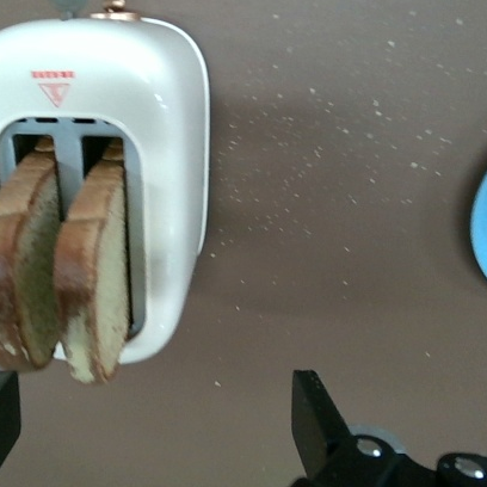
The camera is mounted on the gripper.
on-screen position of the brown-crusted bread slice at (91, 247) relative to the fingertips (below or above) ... above
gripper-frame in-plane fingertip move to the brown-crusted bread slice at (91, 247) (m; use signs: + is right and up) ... [-0.033, 0.039]
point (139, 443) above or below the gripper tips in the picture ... below
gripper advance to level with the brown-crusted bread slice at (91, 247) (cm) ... 4.9
